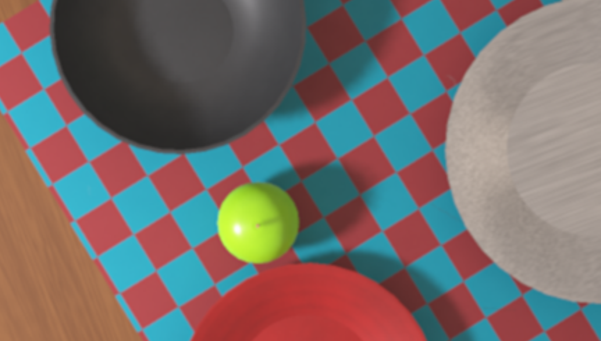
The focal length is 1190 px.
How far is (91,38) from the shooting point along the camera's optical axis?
2.961 feet

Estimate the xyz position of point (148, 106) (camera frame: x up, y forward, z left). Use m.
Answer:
(0.049, 0.910, 0.117)

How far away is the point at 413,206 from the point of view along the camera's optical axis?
36.62 inches

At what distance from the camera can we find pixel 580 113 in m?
0.93

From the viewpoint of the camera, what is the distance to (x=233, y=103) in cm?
90.7

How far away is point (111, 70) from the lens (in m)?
0.91

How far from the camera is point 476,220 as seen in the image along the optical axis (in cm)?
91.4

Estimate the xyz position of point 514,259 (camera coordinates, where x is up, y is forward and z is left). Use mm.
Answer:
(-68, 916, -163)

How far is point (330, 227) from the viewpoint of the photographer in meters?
0.93

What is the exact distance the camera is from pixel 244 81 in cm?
91.2

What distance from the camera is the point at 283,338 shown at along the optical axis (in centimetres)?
92.8
